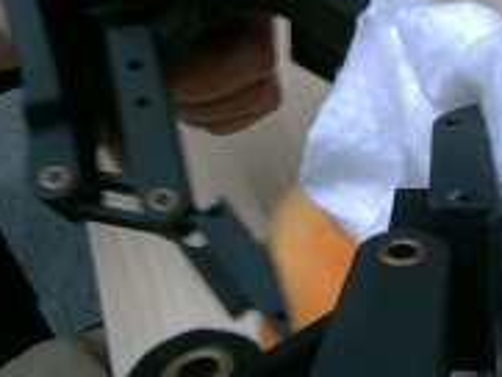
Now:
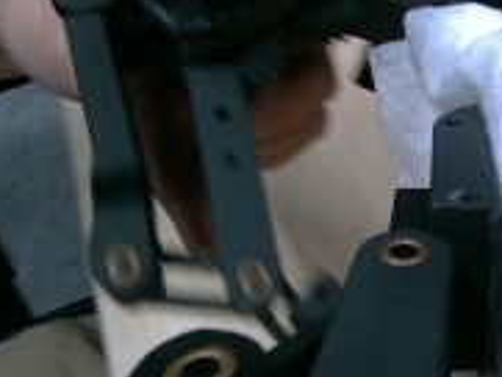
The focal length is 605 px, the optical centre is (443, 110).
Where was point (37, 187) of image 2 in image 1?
[62, 221]
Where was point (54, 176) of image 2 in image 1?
hidden
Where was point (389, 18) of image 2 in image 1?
moved
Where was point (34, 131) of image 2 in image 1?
hidden
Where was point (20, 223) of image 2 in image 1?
[47, 257]
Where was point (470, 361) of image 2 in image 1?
on the gripper
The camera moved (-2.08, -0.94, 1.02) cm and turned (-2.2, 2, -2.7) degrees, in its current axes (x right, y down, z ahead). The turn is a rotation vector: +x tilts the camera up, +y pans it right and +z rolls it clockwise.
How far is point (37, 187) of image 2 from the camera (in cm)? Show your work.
Match in image 1: (62, 221)
Lens distortion: small
Without the rotation = (62, 221) rotated by (2.2, -2, 2.7) degrees = (30, 181)
Shift in x = 30 - 37 = -7 px, too small to triangulate
Estimated depth ~ 116.2 cm
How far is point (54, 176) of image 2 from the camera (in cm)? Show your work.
Match in image 1: hidden, so can't triangulate
Estimated depth ~ 117.7 cm
